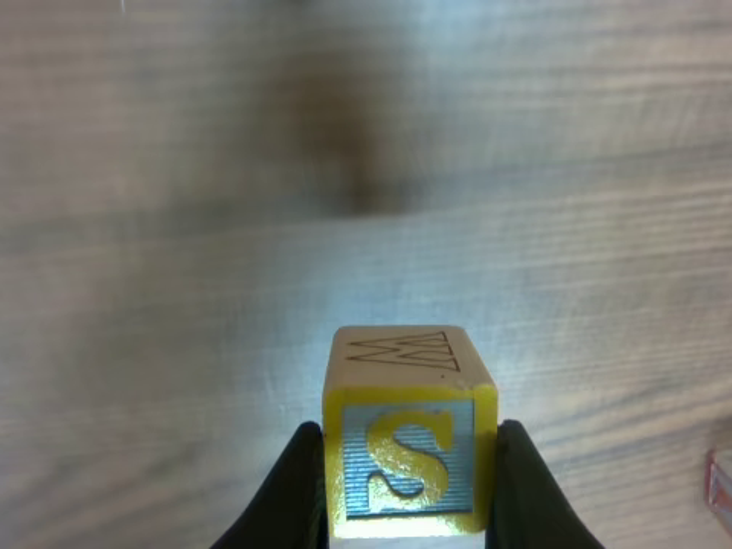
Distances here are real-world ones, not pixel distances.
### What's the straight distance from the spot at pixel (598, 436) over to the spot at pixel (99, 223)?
Estimated: 19.4 cm.

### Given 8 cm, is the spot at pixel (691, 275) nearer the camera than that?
No.

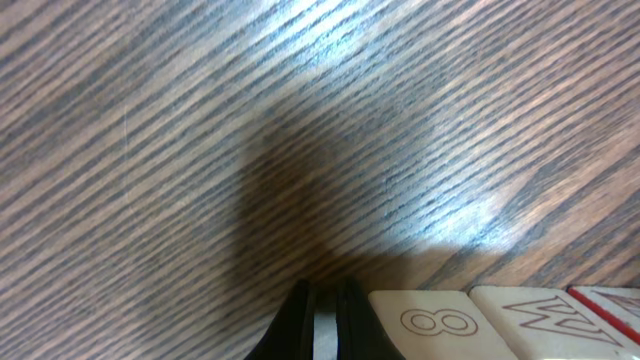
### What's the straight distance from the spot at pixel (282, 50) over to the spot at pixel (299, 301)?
Estimated: 6.2 cm.

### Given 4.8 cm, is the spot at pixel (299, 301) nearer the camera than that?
No.

